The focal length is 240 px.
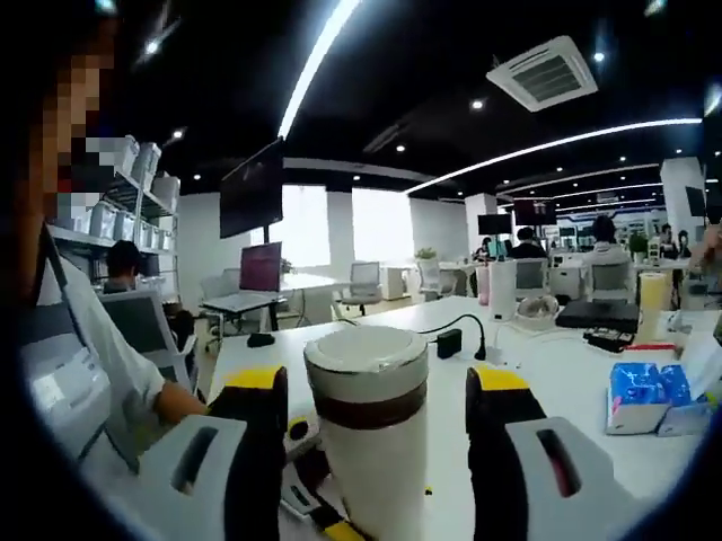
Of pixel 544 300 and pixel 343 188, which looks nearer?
pixel 544 300

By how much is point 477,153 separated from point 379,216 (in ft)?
8.896

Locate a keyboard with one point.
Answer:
(609, 338)

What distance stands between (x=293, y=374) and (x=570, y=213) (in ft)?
22.715

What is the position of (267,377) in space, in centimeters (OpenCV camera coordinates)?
(-4.4, 4.8, 8.5)

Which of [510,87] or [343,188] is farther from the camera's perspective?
[343,188]

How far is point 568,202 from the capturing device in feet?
14.949

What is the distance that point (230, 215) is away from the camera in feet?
3.507

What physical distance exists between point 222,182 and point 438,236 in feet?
18.269

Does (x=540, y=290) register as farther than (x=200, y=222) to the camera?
No

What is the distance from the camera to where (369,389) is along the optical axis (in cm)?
8.3

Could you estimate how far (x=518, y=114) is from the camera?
8.153 feet

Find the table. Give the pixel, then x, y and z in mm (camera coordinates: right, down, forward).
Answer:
(564,372), at (397, 228, 333)

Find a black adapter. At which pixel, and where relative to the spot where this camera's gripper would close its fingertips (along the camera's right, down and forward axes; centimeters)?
(449,342), offset (17.6, 13.9, 41.3)

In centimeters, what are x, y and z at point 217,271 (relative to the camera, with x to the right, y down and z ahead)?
(-299.4, 15.4, 385.3)

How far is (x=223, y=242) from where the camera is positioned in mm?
3958

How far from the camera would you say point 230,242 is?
4031mm

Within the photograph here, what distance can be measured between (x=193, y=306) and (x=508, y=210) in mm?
7855

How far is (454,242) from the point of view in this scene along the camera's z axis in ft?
20.505

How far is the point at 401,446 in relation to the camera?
0.274 ft
